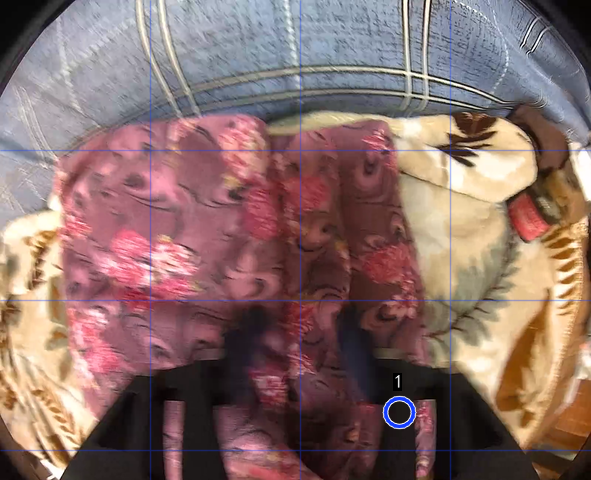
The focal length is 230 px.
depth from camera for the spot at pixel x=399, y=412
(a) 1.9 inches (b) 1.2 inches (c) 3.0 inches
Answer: a
